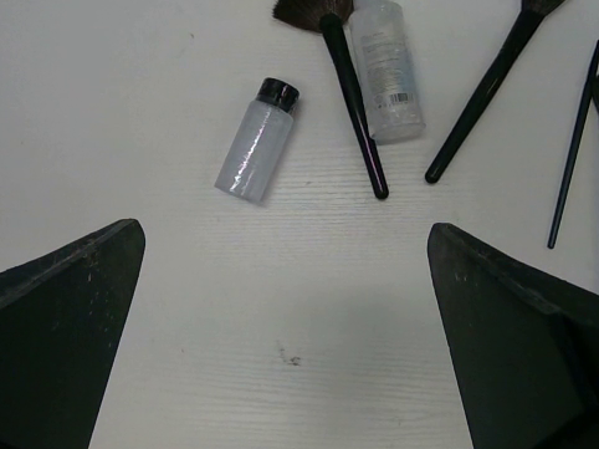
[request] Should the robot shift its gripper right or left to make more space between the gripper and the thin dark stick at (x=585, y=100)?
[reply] left
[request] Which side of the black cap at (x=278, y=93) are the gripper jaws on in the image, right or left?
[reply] right
